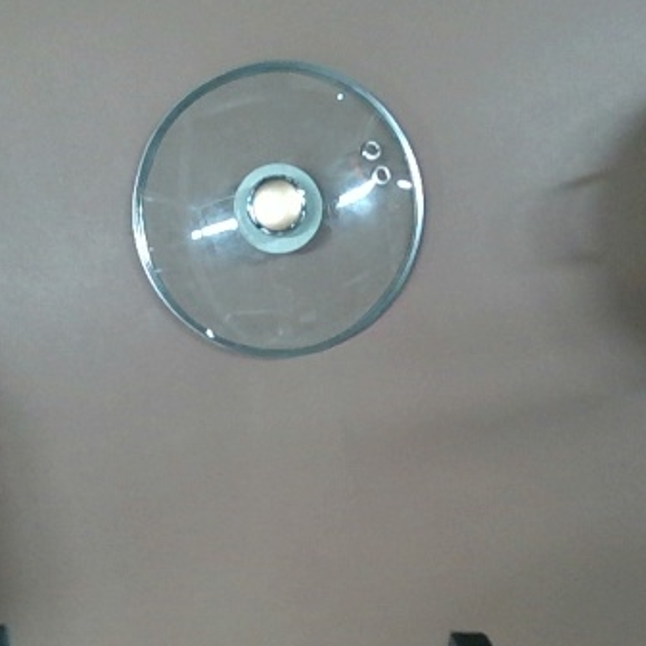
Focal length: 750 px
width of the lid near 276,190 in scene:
23.8 cm
